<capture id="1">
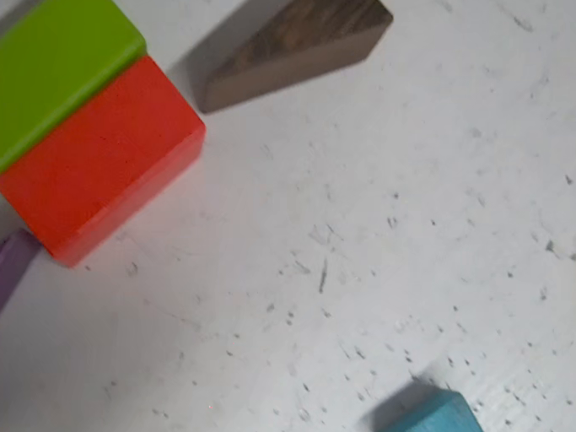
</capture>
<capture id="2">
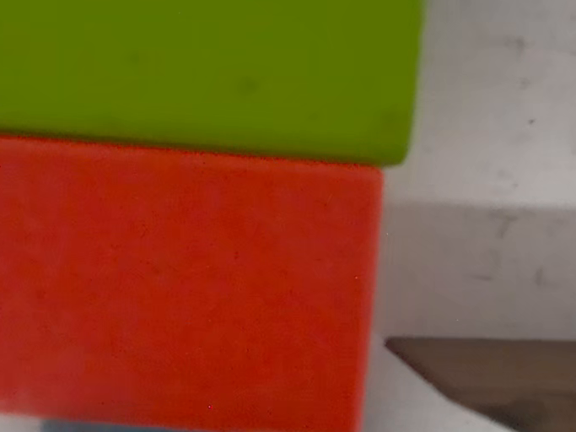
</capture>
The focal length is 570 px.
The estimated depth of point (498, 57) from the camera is 87 mm.
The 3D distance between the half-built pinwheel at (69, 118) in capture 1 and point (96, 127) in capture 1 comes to 8 mm.
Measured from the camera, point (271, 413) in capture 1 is 192 mm away.
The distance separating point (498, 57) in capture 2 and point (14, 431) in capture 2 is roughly 88 mm.
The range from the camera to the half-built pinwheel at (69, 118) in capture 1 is 167 mm.
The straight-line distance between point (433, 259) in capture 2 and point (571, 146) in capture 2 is 24 mm.
